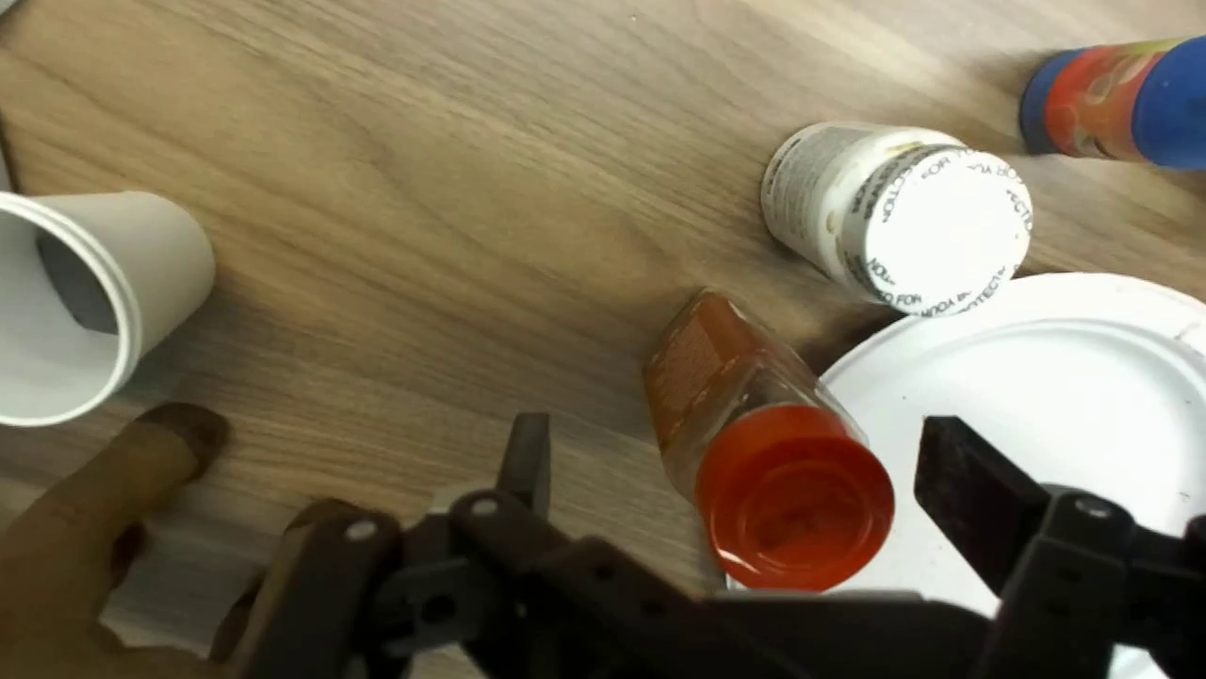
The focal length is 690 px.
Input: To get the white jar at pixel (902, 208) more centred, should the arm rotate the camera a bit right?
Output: Yes.
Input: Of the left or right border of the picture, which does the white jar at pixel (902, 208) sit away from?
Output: Left.
